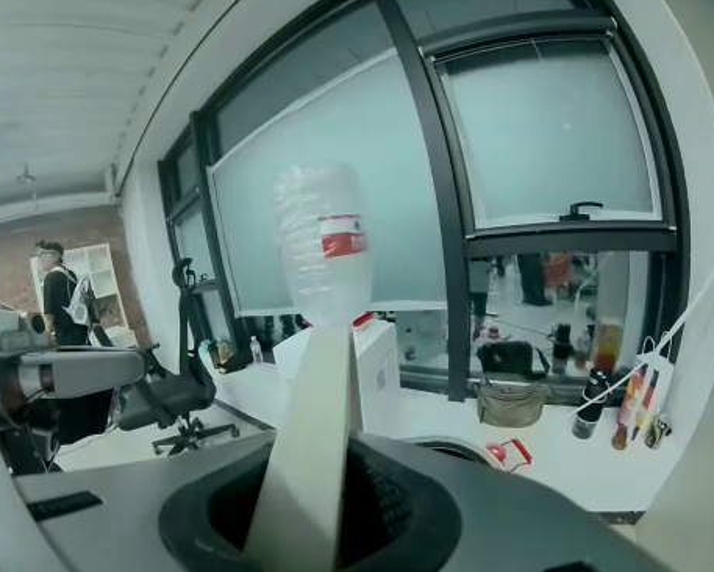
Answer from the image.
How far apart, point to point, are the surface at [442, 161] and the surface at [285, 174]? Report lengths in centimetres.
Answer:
Around 62.9 centimetres
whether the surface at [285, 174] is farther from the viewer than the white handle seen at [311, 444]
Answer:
Yes
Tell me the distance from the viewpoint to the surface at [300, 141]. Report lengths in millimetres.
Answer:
Around 1229 millimetres
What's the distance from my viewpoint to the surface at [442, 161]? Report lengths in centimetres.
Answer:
Around 86.2 centimetres
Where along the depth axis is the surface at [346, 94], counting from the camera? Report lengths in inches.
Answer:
Around 41.5 inches
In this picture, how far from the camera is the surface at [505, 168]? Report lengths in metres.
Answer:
Around 0.831 metres
